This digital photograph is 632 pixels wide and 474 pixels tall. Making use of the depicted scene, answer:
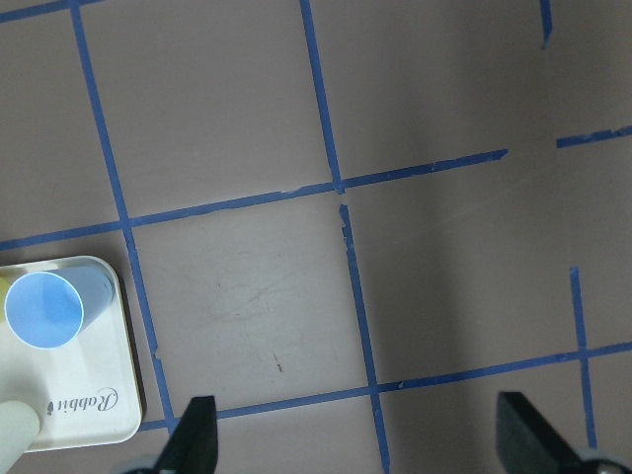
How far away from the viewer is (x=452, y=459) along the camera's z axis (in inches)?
21.25

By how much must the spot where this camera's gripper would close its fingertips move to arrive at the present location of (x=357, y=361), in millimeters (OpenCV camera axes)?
(32, 84, 366)

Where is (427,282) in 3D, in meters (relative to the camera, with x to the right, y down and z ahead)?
(0.121, 0.049, 0.513)

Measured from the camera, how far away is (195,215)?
19.96 inches

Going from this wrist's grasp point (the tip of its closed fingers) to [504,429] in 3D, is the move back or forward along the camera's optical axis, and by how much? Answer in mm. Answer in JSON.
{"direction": "back", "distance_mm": 20}

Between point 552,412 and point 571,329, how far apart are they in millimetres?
101

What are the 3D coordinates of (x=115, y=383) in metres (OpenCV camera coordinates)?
(-0.236, 0.168, 0.531)

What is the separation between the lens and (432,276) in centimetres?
51.2

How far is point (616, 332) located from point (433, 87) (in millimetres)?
344

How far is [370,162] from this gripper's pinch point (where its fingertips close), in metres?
0.367

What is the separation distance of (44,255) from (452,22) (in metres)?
0.512

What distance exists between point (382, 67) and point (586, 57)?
213mm

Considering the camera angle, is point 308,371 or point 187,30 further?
point 308,371

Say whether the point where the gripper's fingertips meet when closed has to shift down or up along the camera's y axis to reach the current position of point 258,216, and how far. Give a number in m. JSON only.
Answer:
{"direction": "up", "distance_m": 0.082}

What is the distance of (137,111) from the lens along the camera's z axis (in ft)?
1.618

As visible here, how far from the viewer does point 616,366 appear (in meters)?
0.521

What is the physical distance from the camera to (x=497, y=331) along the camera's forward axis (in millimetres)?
518

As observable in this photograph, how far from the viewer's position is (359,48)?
1.579ft

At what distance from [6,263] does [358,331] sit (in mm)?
407

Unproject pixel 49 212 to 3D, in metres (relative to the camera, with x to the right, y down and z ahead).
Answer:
(-0.299, -0.029, 0.509)

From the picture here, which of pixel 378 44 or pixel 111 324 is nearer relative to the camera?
pixel 378 44

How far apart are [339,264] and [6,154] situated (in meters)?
0.386

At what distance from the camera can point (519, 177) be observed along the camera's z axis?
19.51 inches

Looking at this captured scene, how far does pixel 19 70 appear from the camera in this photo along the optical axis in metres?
0.490

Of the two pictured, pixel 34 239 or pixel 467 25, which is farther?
pixel 34 239
